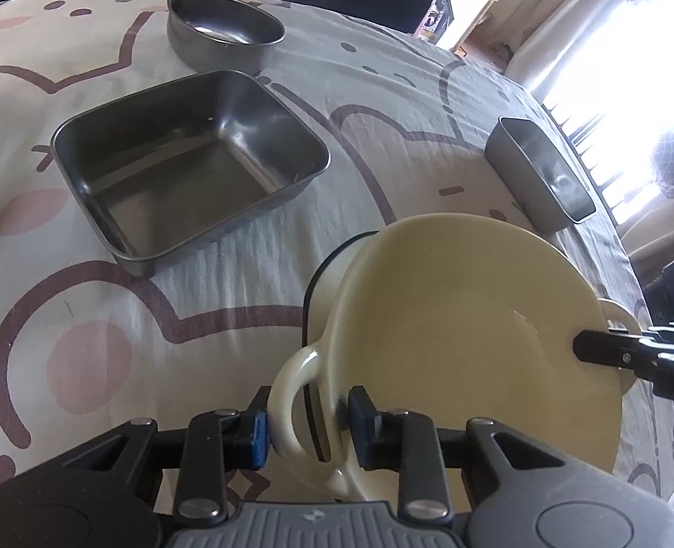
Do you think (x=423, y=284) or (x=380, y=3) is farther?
(x=380, y=3)

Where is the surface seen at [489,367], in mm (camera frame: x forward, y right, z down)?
(202, 87, 51)

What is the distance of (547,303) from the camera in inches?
8.09

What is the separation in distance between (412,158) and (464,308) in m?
0.169

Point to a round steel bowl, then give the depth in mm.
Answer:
(224, 29), 297 mm

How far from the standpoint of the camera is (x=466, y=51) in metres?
2.142

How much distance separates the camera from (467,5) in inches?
69.34

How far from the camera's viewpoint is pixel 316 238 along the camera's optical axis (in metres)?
0.242

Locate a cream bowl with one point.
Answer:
(459, 322)

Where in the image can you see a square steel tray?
[190,161]

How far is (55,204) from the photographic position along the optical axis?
18.1cm

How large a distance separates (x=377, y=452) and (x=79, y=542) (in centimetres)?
7.7

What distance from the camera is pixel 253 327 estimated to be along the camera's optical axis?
0.651 ft

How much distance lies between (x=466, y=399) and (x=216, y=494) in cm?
16.5

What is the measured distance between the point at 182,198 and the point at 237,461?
17.3 cm

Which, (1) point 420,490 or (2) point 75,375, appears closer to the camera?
(1) point 420,490

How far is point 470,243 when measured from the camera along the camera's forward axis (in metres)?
0.200

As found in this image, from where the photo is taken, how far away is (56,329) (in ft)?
0.504

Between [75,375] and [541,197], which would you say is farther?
[541,197]

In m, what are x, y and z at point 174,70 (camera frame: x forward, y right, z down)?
(0.267, -0.129, -0.171)
